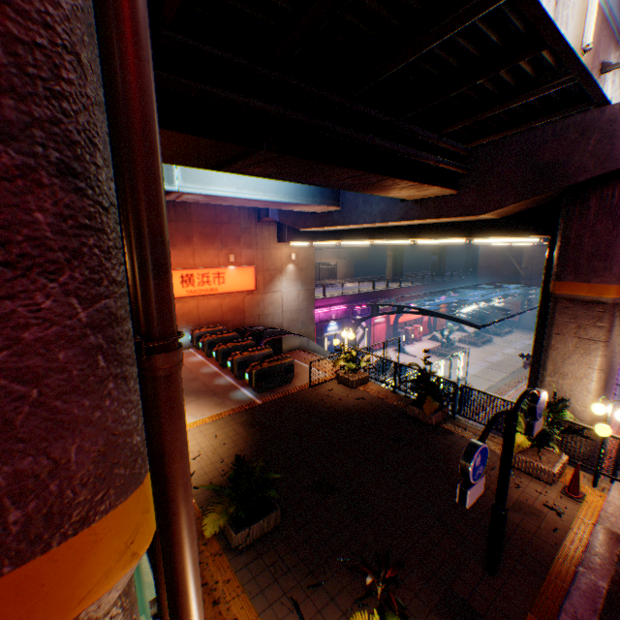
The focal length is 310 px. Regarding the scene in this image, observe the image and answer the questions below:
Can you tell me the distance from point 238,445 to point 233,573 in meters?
3.90

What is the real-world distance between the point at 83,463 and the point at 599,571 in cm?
873

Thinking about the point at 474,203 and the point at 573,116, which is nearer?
the point at 573,116

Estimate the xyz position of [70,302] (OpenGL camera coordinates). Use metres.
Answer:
(-0.78, 0.02, -1.00)

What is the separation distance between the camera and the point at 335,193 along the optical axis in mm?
13953

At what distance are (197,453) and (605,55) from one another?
1365cm

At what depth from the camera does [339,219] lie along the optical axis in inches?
566

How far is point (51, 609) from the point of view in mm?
1064

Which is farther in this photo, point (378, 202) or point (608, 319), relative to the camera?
point (378, 202)

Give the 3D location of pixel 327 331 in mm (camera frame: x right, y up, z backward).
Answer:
(1808, -2198, -31266)

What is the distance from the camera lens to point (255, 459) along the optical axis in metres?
8.80

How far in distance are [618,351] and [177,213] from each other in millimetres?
19549

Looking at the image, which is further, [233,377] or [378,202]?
[233,377]

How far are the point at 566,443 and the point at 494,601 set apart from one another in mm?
5994

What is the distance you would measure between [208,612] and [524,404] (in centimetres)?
876

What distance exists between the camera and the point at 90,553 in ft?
3.74

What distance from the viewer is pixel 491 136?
349 inches

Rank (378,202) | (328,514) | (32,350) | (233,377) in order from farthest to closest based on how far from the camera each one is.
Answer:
(233,377) > (378,202) > (328,514) > (32,350)

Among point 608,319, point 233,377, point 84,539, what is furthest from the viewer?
point 233,377

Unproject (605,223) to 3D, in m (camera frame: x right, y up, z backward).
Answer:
(7.47, 2.19, -7.83)

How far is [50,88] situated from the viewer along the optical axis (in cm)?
91

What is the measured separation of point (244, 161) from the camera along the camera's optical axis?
642 cm

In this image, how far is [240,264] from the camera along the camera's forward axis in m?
19.9
